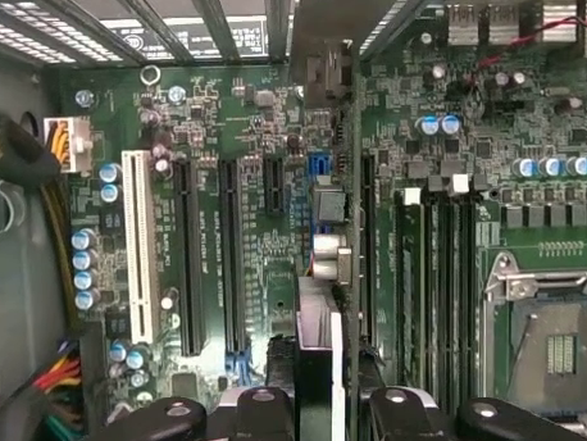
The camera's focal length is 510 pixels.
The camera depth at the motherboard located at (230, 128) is 23 cm.
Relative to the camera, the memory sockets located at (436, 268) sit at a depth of 24 cm.
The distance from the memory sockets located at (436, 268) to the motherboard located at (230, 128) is 12 cm.
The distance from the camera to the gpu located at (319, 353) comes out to 12 cm.
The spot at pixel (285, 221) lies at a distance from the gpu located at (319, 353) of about 12 cm.
